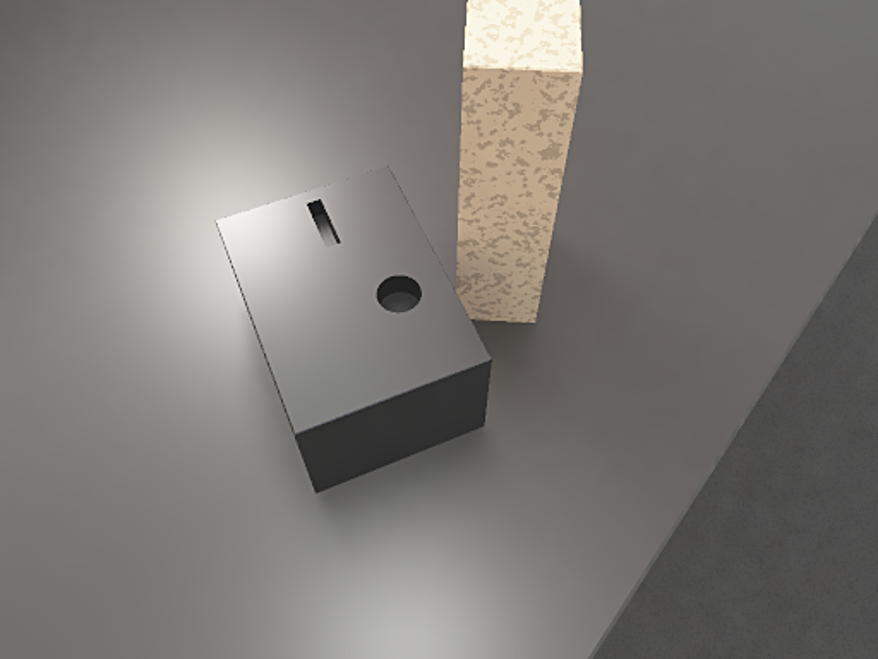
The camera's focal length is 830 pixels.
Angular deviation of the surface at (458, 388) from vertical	0 deg
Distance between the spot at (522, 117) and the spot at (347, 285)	5.0 in
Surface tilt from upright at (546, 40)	90 deg
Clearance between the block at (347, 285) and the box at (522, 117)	0.5 in
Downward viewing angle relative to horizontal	59 deg
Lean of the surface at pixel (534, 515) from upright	90 deg
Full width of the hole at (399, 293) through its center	0.9 in
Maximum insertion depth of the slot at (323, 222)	0.5 in
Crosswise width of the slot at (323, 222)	0.3 in
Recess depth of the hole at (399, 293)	0.6 in
